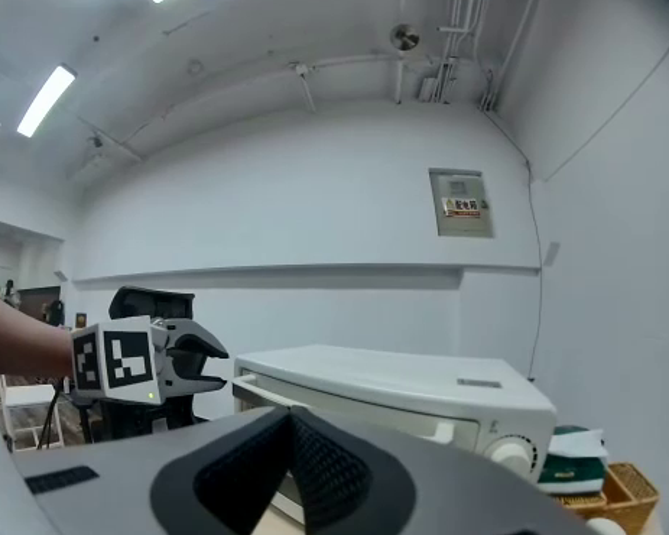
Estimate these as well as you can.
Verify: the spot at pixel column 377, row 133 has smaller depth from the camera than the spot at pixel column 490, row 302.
No
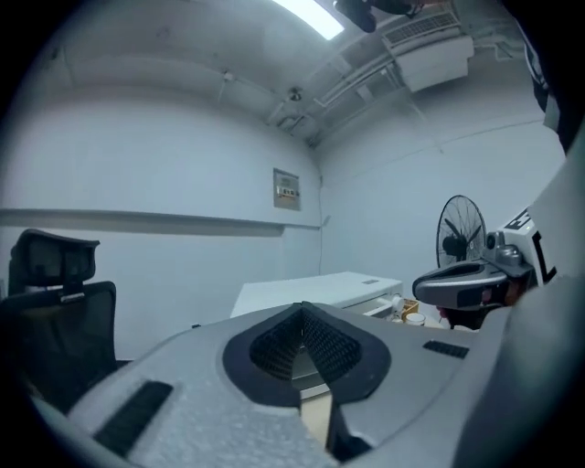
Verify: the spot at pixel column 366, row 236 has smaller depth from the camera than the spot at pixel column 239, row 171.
No
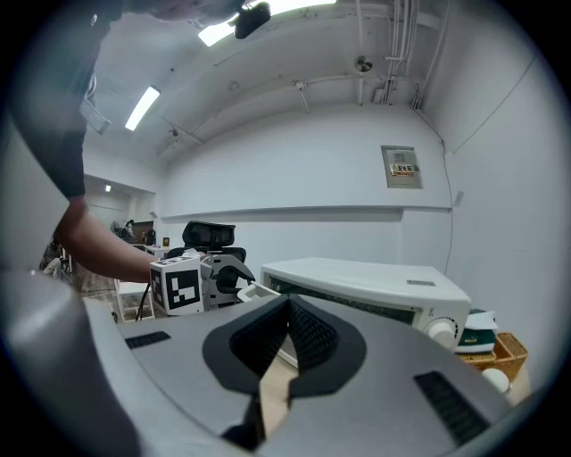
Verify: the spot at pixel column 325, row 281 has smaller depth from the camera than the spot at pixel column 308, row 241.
Yes
